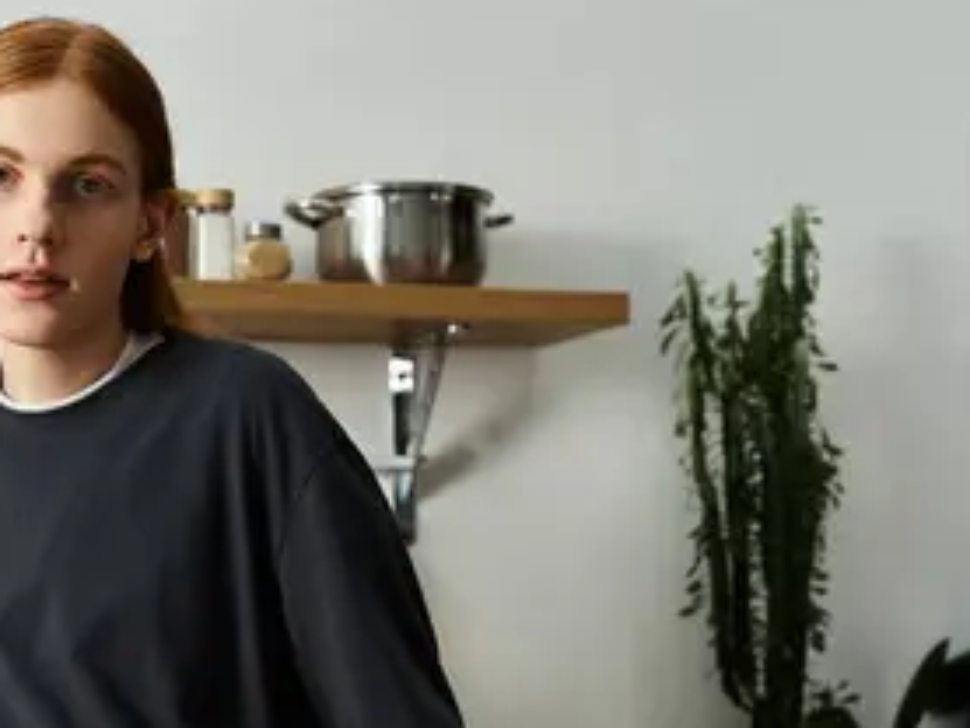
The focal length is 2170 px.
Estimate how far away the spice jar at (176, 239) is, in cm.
213.3
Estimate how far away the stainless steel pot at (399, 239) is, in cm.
214.5
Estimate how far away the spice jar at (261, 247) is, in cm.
212.9
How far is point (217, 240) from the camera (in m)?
2.148
